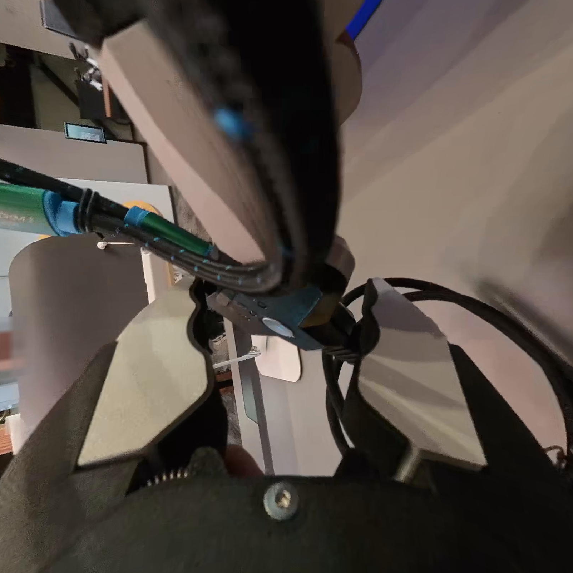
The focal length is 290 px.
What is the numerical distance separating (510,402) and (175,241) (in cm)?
21.8

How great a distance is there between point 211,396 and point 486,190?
204mm

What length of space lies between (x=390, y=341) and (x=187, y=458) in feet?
0.209

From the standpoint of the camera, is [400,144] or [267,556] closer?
[267,556]

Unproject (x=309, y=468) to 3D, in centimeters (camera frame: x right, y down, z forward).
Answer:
(3.2, 27.1, 41.3)

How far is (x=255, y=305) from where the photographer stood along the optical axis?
0.338ft

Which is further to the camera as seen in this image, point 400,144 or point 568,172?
point 400,144

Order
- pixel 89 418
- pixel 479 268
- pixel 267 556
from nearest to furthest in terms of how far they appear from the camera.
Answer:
pixel 267 556
pixel 89 418
pixel 479 268

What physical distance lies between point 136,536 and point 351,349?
0.093 meters

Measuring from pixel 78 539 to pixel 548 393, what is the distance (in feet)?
0.724

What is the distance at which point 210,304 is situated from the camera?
11.6 cm

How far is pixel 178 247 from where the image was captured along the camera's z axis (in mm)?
96

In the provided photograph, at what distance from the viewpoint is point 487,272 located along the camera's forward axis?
0.188 metres

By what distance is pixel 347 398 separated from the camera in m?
0.076

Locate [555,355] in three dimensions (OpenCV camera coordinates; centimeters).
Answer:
(15.0, 3.9, 16.0)

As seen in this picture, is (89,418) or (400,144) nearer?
(89,418)

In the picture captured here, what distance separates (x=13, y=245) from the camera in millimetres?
3723

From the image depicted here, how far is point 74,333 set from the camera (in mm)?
413

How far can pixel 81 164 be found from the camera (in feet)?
15.494

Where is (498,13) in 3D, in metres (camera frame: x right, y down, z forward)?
(0.121, -0.156, 0.174)

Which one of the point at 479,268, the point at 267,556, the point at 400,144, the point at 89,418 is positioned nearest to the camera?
the point at 267,556

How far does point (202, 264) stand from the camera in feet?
0.286

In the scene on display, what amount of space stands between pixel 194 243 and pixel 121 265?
35.0 cm
